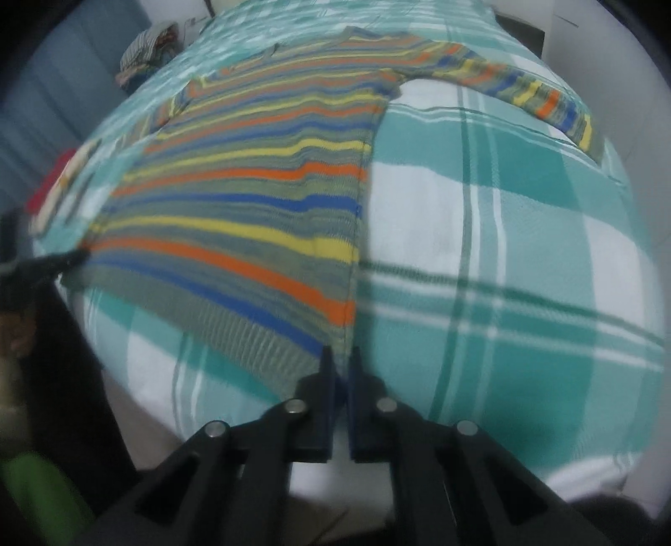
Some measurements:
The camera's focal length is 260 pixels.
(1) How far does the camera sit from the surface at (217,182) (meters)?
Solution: About 0.196 metres
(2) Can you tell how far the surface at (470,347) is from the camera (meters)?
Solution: About 0.118 metres
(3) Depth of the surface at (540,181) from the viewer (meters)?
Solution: About 0.142 metres
